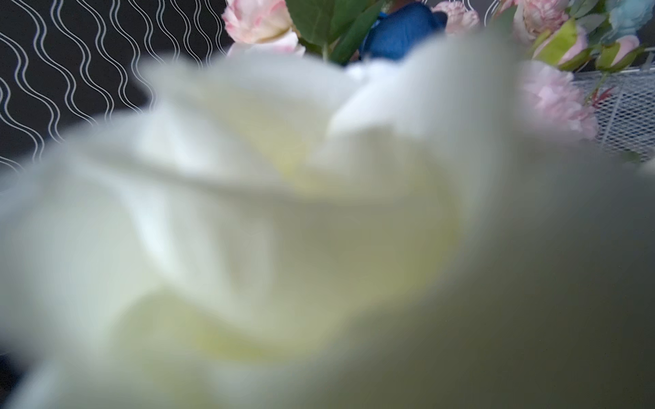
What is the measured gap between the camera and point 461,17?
0.898ft

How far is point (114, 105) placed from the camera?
46.8 cm

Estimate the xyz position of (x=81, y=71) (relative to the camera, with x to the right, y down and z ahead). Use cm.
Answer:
(-43.5, -22.0, 42.4)

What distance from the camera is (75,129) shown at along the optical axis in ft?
1.43

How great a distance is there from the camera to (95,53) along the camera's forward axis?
43.3 cm

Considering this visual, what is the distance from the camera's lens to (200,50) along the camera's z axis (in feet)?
1.85

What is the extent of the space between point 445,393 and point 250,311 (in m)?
0.05

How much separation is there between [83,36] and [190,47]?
0.19m

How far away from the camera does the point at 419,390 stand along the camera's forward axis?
0.06 metres

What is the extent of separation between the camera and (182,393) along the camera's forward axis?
0.263ft

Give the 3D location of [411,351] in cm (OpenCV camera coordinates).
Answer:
(3.0, 4.5, 7.2)

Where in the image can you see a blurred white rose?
[248,212]

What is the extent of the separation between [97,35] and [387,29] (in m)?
0.59

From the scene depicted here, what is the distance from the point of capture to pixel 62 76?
1.340 ft

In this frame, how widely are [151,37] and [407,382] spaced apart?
2.218ft
